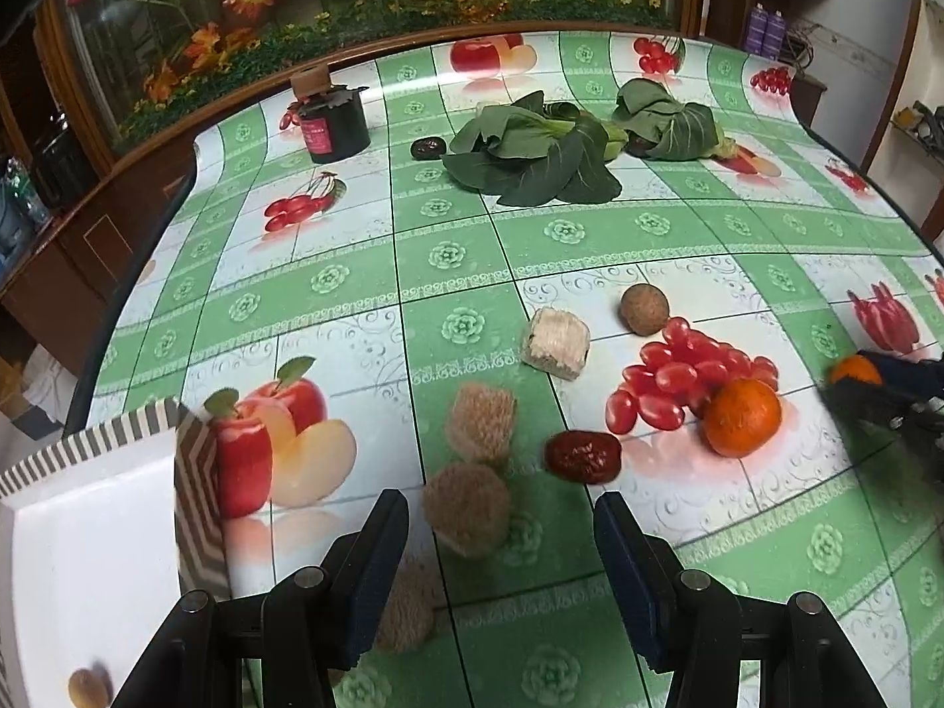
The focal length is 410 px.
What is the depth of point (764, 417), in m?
0.128
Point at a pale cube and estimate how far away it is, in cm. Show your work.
Location: (558, 342)
Opposite edges: (527, 330), (587, 354)
Size in pixels = √((587 - 527)² + (354 - 330)²) = 65 px
Actual size ≈ 2.5 cm
Distance from the camera = focal length × actual size / size in pixels = 410 × 2.5 / 65 = 15.8 cm
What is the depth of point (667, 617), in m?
0.068
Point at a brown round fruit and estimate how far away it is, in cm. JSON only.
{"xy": [646, 309], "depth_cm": 16.6}
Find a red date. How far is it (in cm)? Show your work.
Location: (583, 456)
Opposite edges: (544, 454), (621, 461)
Size in pixels = √((621 - 544)² + (461 - 454)²) = 77 px
Actual size ≈ 2.8 cm
Distance from the camera = focal length × actual size / size in pixels = 410 × 2.8 / 77 = 14.9 cm
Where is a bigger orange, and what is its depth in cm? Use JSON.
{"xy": [744, 416], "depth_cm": 12.9}
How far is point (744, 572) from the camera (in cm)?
12.8
